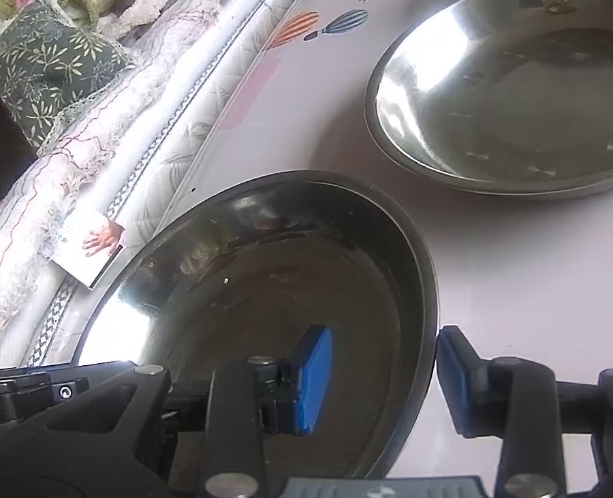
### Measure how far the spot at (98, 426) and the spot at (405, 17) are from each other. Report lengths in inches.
15.4 in

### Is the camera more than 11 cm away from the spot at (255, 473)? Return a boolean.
false

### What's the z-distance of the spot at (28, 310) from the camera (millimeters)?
379 mm

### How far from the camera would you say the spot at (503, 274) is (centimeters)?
20.0 cm

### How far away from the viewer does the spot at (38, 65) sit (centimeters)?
48.8 cm

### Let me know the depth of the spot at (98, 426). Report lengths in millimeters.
78 mm

